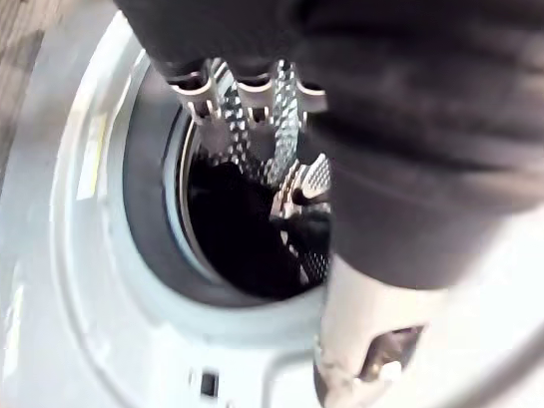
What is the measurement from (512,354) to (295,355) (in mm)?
96

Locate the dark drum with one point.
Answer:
[219, 234]

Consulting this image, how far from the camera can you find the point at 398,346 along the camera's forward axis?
0.293 feet

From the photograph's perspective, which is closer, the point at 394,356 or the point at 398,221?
the point at 398,221

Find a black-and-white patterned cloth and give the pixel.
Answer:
[303,182]

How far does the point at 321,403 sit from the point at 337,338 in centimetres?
3.5

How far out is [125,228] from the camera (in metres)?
0.272

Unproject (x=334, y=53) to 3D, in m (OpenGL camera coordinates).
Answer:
(0.011, 0.025, -0.051)

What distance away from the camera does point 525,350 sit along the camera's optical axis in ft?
0.336

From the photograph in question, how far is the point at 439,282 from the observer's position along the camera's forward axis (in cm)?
7.3

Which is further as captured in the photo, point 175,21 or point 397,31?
point 175,21

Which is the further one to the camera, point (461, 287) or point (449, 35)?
point (461, 287)

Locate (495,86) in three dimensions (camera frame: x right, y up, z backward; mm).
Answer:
(35, 19, -46)

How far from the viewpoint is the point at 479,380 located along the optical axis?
4.20 inches

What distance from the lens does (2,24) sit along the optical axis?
1.461 ft

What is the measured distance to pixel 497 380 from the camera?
0.096 metres

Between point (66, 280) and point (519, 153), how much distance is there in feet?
1.074

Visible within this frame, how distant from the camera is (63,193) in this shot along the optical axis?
278 millimetres
